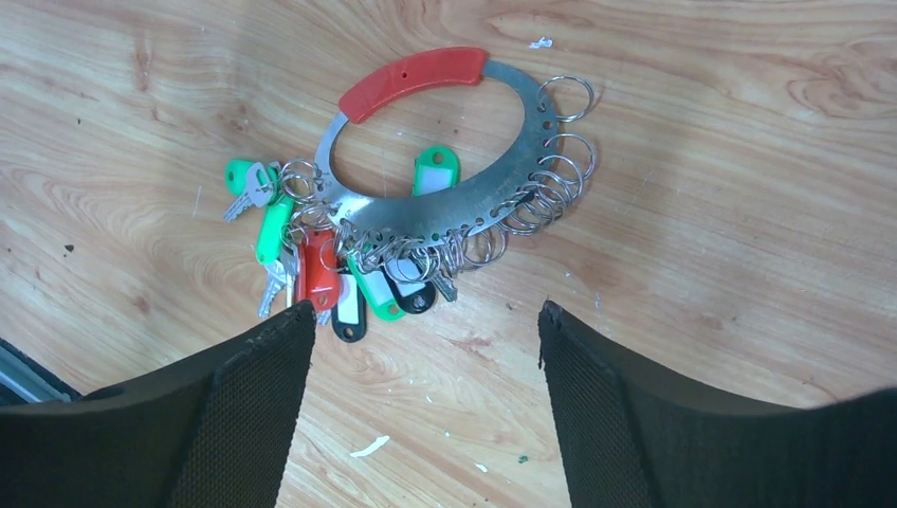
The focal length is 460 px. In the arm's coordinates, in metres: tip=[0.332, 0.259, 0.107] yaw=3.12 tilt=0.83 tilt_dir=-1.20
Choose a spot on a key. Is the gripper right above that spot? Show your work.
Key: at (256, 195)
Going straight down, the gripper lands at: (499, 271)
Error right in the picture ≈ -0.146 m
Error up in the picture ≈ 0.038 m
Picture right, in the arm's axes = (cos(yaw), sin(yaw)) = (cos(3.12), sin(3.12)) = (-1.000, 0.022)
Picture up, in the arm's axes = (-sin(yaw), cos(yaw)) = (-0.022, -1.000)
Move = error right · picture right + error up · picture up = -0.146 · (-1.000, 0.022) + 0.038 · (-0.022, -1.000) = (0.145, -0.041) m
Target = tip + move = (0.332, 0.259) + (0.145, -0.041) = (0.477, 0.218) m
Length of the move = √(0.145² + (-0.041)²) = 0.151 m
Lined up (within 0.02 m)? 0.151 ≥ 0.02, so no
